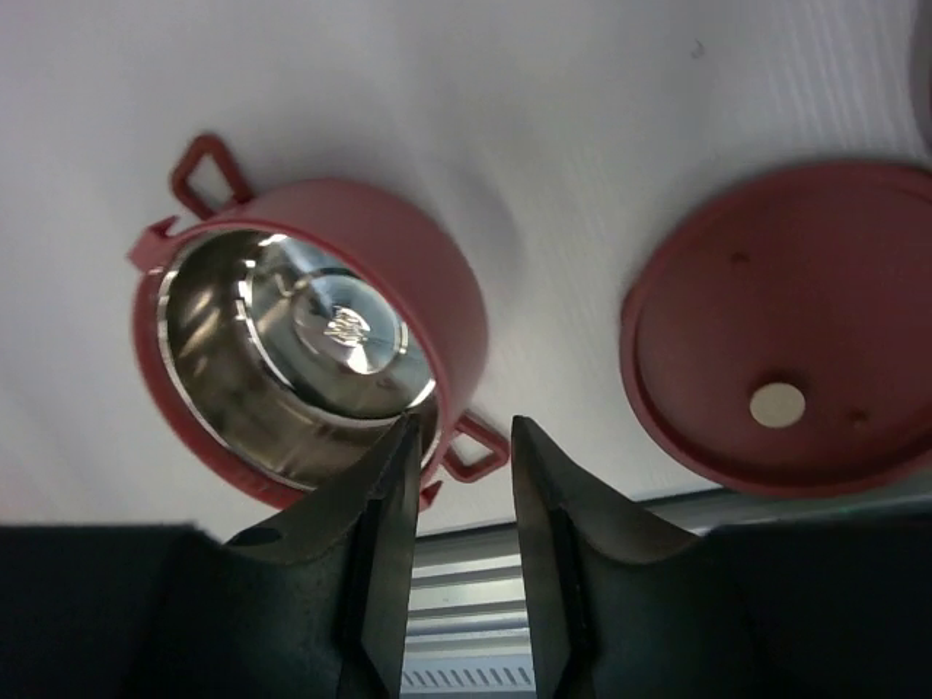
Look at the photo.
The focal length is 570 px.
> How far must the fingertips go to be at the red handle at column 208, row 144?
About 19.5 cm.
